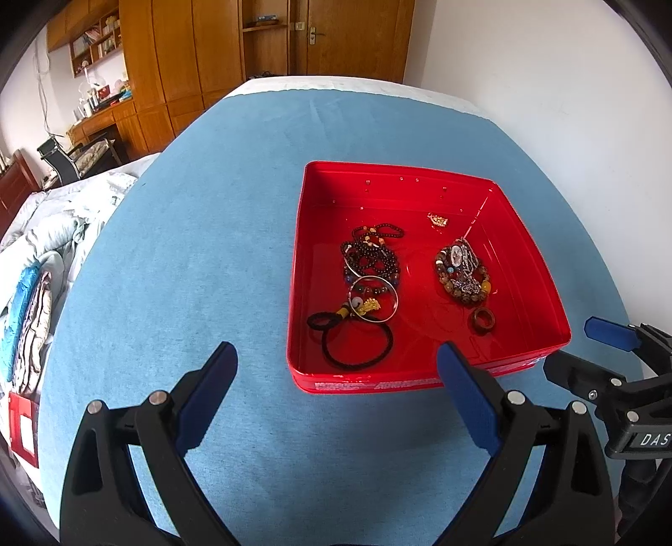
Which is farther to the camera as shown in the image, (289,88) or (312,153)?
(289,88)

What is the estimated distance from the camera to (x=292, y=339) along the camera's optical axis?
161mm

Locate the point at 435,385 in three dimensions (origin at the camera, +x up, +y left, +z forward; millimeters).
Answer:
(-91, -84, 195)

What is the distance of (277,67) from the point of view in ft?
5.264

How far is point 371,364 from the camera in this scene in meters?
0.214

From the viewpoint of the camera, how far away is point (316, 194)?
0.986 ft

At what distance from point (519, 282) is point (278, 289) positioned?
0.899ft

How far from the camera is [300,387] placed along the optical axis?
198mm

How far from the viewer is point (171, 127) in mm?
1639

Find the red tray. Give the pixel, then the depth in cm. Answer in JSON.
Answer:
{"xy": [521, 235], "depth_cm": 24.2}

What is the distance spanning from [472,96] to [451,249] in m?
1.159

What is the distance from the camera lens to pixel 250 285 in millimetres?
254

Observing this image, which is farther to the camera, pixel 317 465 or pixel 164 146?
pixel 164 146

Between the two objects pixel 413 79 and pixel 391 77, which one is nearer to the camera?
pixel 413 79

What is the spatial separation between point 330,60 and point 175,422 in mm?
2719

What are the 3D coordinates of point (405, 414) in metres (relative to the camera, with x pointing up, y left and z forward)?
(-0.115, -0.057, 0.190)

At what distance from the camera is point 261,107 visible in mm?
560

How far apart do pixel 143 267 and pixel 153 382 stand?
153 mm
